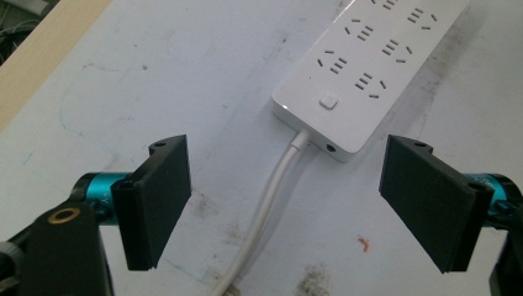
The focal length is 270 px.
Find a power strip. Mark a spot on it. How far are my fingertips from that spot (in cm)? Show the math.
Where the fingertips would meet: pixel (284, 165), depth ≈ 11.4 cm
Power strip: pixel (337, 95), depth ≈ 22.3 cm
Ahead = object depth - fingertip depth = 22.3 - 11.4 = 10.9 cm
Right of the fingertips ≈ 5.3 cm
Down from the fingertips ≈ -5.1 cm
Total distance = √(ahead² + right² + down²) = √(10.9² + 5.3² + (-5.1)²) = 13.1 cm
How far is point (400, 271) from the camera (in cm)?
20.7
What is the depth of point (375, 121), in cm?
21.4
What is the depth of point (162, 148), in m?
0.096
